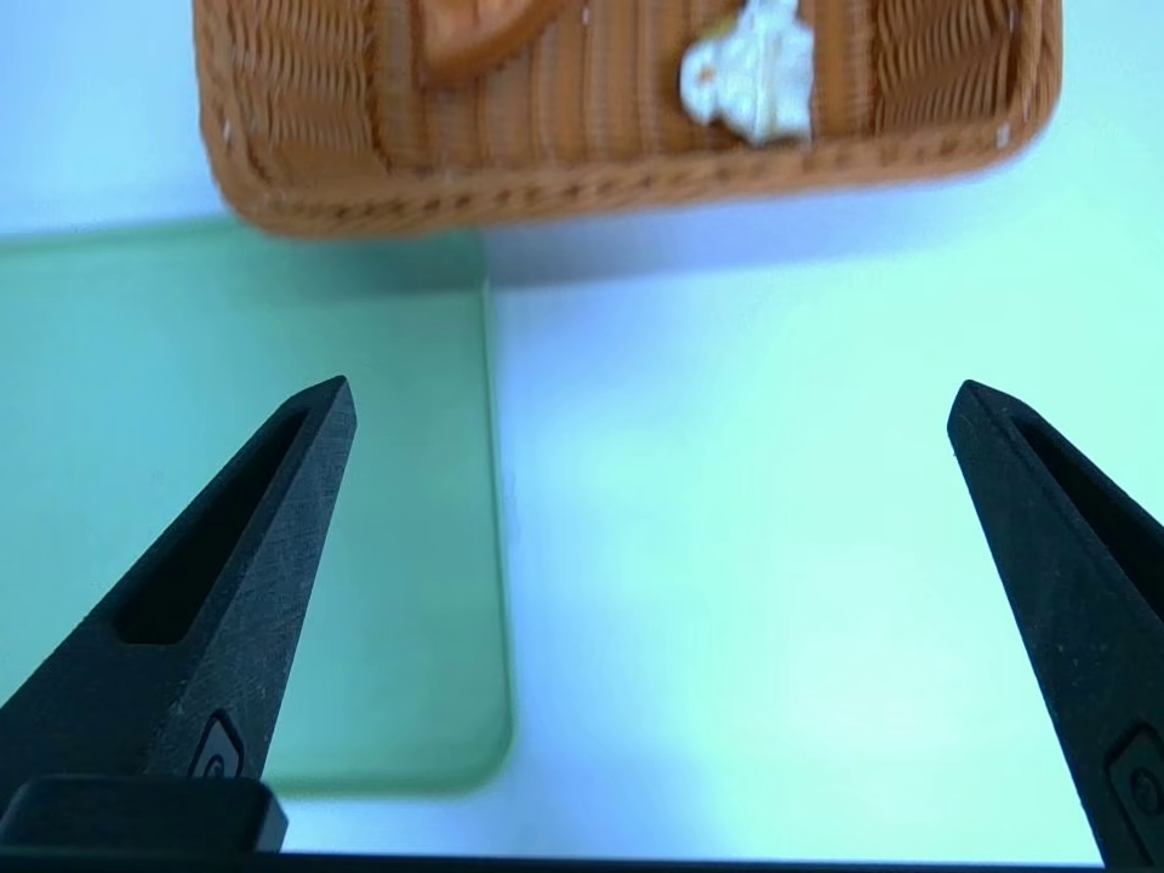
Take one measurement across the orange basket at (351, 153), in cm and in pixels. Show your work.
Real size ~ 29.0 cm
Edges: (200, 118), (1048, 118)
Apparent size = 1048 - 200 = 848 px
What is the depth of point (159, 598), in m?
0.080
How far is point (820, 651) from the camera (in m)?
0.348
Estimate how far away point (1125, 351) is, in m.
0.340
